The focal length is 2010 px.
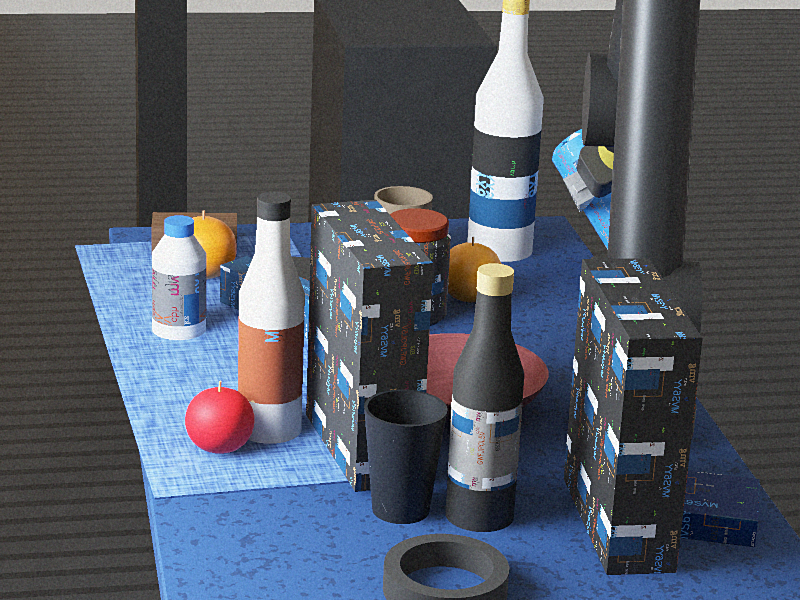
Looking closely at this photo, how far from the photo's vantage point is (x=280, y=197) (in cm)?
179.9

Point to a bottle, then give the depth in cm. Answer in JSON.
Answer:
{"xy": [272, 327], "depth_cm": 181.5}

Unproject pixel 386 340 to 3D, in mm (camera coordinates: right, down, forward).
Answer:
(-12, 35, 1731)

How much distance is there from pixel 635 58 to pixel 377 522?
48.1 cm

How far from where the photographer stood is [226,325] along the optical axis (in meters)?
2.104

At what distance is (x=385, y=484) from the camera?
1721mm

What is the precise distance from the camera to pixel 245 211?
4832mm

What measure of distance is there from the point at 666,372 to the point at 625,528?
5.62 inches

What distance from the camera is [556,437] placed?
190.2 centimetres

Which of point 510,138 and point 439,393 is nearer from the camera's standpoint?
point 439,393

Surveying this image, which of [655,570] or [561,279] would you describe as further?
[561,279]

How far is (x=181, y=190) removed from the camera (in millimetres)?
4180

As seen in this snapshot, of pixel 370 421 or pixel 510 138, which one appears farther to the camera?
pixel 510 138

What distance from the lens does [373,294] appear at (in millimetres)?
1710

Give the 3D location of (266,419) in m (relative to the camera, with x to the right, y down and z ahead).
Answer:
(-0.123, 0.110, 1.851)

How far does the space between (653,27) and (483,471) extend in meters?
0.436

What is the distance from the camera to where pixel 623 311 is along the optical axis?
163.6 cm

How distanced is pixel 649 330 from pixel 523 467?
286mm
